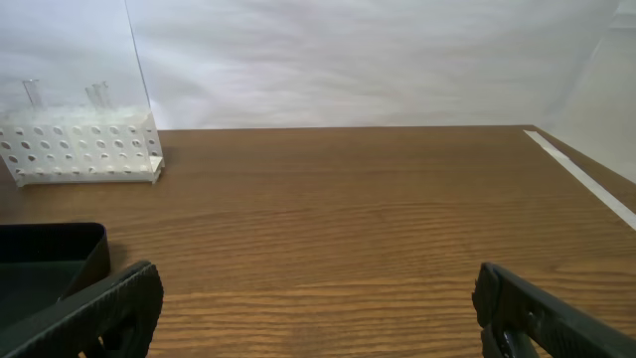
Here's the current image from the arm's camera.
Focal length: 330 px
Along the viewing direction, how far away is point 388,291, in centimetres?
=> 30.9 cm
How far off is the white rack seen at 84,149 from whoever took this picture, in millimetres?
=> 422 mm
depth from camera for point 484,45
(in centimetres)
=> 58.9 cm
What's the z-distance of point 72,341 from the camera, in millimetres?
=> 66 mm
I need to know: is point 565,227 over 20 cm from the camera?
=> Yep
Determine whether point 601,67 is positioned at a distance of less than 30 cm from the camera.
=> Nope
